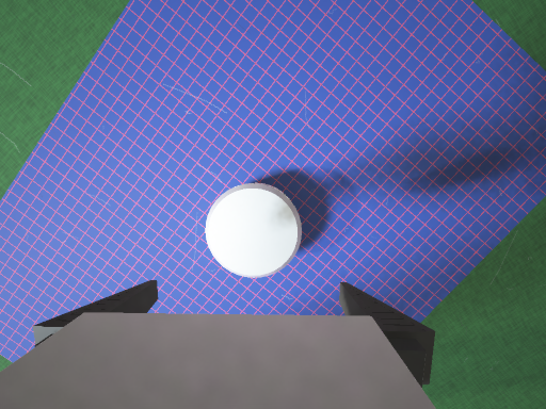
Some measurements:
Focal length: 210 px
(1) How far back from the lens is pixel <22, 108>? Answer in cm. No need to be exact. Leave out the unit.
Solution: 21
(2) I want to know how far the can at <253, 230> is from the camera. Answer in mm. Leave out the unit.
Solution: 179
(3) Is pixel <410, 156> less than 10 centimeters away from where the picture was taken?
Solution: no
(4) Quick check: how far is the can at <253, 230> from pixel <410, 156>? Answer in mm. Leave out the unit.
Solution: 168
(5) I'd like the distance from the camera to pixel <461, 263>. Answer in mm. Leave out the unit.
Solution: 216
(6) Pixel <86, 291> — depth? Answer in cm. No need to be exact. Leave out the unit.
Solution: 23
